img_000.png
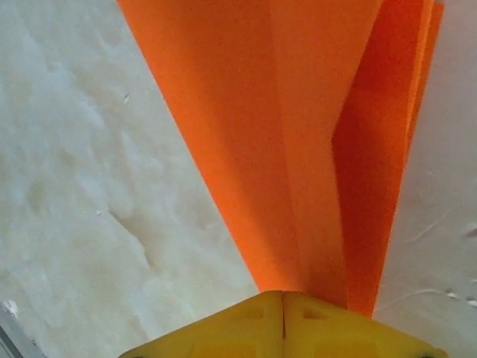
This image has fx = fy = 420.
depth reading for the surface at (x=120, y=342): 15.0cm
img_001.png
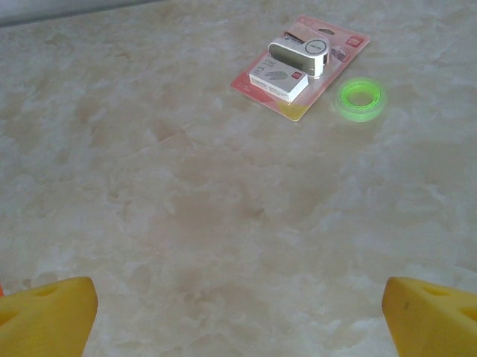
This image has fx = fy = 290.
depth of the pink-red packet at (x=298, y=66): 31.4cm
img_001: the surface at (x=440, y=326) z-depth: 6.9cm
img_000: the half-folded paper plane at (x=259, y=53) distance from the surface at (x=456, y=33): 4.1cm
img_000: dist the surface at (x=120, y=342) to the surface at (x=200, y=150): 8.0cm
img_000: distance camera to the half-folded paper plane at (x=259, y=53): 9.3cm
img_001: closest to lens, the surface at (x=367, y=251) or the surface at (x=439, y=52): The surface at (x=367, y=251)
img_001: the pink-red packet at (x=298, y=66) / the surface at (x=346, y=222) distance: 17.5cm
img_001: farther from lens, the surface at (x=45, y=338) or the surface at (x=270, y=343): The surface at (x=270, y=343)
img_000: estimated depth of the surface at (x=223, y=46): 9.9cm
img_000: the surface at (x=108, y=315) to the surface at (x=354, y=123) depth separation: 7.2cm
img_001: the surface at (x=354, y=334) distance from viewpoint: 20.6cm
